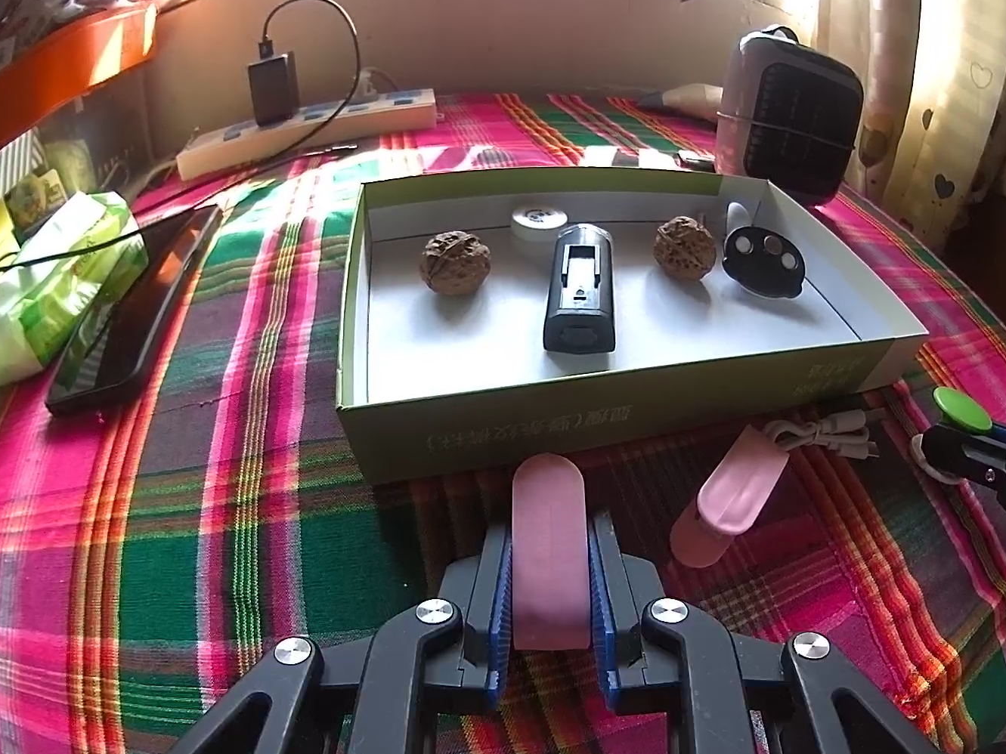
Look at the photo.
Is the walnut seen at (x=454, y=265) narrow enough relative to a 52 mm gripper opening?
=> yes
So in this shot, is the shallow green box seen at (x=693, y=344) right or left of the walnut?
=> right
